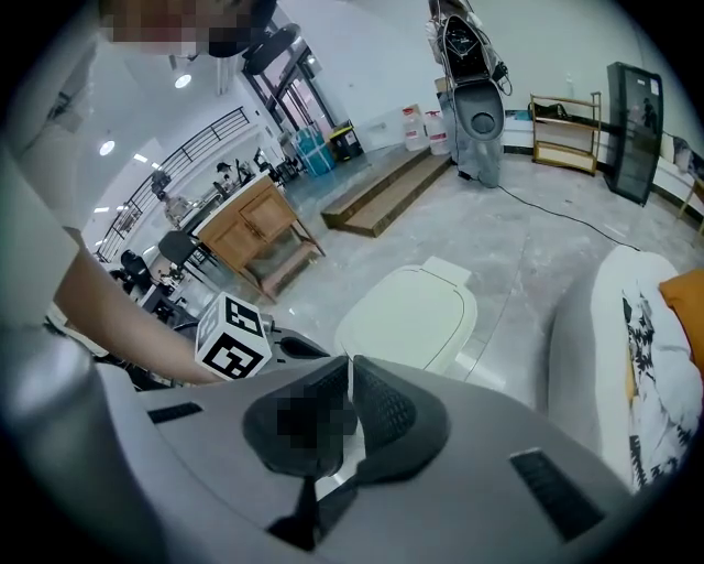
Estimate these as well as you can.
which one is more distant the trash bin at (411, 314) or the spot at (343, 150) the spot at (343, 150)
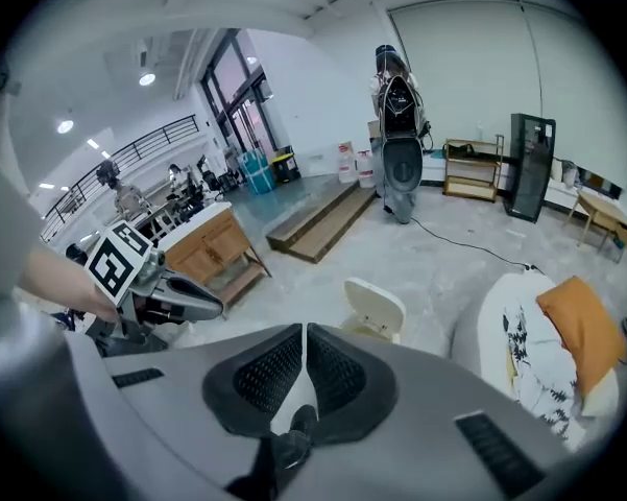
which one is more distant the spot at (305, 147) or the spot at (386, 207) the spot at (305, 147)
